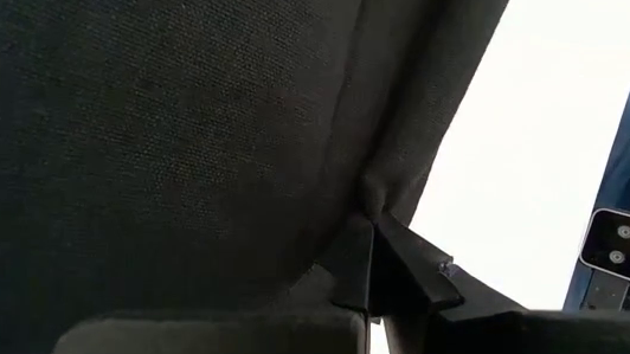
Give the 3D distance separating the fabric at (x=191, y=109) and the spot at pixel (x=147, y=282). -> 4.7 cm
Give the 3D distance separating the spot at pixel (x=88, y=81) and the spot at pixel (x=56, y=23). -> 1.2 cm
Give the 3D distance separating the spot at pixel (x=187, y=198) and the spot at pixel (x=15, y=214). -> 3.6 cm
